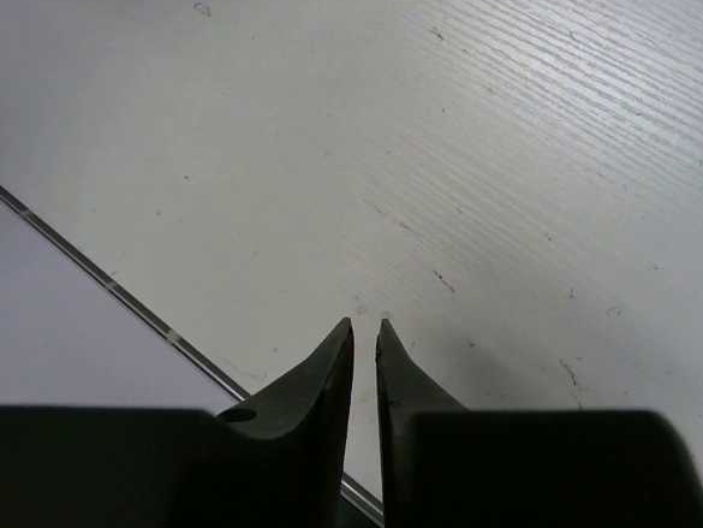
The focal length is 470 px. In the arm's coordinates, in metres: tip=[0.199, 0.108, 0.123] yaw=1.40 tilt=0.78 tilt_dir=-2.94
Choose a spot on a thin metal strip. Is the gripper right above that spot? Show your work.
Thin metal strip: pixel (364, 502)
Going straight down, the gripper lands at: (445, 275)
Error right in the image: about -0.050 m
Error up in the image: about -0.153 m
Image right, in the arm's axes = (cos(yaw), sin(yaw)) = (cos(1.40), sin(1.40)) = (0.170, 0.985)
Image up, in the arm's axes = (-sin(yaw), cos(yaw)) = (-0.985, 0.170)
Move = error right * image right + error up * image up = -0.050 * (0.170, 0.985) + (-0.153) * (-0.985, 0.170) = (0.142, -0.075) m
Target = tip + move = (0.199, 0.108) + (0.142, -0.075) = (0.341, 0.033) m
Length of the move = sqrt(0.142^2 + (-0.075)^2) = 0.161 m
Lined up (within 0.02 m)? 0.161 >= 0.02, so no
